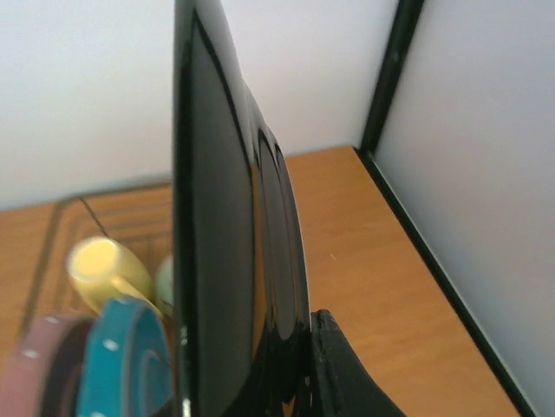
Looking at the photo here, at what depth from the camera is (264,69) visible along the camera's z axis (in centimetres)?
53.3

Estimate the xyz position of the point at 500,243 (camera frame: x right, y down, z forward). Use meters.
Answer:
(0.299, 0.049, 0.450)

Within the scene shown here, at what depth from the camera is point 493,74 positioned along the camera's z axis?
1.343 ft

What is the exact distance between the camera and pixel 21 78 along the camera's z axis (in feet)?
1.468

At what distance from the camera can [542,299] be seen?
1.329 ft

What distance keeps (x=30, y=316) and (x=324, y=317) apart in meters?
0.541

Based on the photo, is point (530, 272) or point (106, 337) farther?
point (530, 272)

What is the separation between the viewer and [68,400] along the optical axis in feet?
0.918

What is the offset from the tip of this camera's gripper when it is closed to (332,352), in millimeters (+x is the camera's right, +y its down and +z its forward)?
(9, -4, -29)

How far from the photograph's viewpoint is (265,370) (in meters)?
0.064

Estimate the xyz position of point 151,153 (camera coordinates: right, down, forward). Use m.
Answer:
(-0.221, -0.094, 0.594)

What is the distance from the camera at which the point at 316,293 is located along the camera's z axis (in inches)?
19.59

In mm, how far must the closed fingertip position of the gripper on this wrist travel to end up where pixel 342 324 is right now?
404

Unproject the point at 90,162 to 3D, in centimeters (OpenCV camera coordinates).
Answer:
(-31.8, -7.6, 57.4)

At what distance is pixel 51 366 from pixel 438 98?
1.873 ft

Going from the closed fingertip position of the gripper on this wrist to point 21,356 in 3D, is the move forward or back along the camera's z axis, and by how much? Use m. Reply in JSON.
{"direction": "forward", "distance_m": 0.165}

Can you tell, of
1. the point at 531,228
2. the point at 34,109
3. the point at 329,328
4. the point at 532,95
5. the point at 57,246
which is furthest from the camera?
the point at 57,246

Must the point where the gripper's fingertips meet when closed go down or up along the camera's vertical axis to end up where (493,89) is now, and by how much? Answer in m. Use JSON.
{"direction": "up", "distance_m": 0.177}

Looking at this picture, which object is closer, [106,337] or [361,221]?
[106,337]

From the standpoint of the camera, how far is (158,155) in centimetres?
60.3

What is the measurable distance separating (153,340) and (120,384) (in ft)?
0.313

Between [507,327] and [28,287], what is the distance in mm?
690

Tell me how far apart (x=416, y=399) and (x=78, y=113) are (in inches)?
23.87

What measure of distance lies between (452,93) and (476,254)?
0.776ft

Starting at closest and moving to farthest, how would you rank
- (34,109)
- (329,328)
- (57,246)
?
1. (329,328)
2. (34,109)
3. (57,246)

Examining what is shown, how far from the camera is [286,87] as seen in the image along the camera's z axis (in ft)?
1.861

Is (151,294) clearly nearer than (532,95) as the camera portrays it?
No
